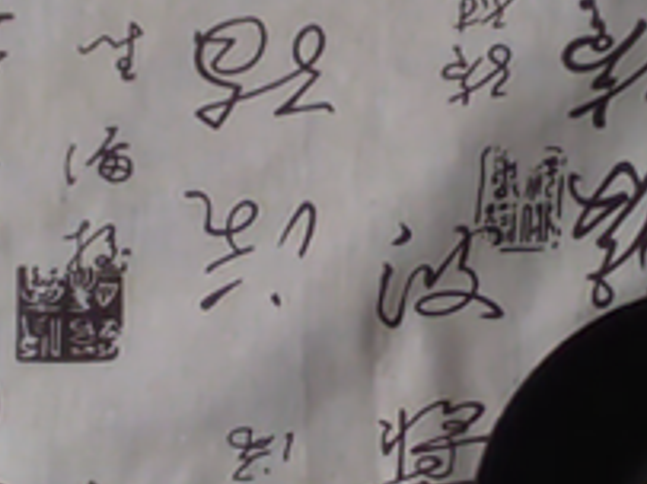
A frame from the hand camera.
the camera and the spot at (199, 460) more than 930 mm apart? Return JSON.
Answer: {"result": false}
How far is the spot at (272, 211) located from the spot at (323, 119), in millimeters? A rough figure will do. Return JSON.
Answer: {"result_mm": 31}
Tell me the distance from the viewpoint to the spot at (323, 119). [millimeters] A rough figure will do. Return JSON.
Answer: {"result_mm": 424}
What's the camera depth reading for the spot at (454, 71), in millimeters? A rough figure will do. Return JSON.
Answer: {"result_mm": 420}
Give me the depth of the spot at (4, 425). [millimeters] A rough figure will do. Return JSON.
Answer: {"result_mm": 425}
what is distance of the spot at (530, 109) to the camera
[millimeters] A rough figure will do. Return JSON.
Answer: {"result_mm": 419}
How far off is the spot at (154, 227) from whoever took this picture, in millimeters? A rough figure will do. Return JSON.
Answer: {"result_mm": 426}
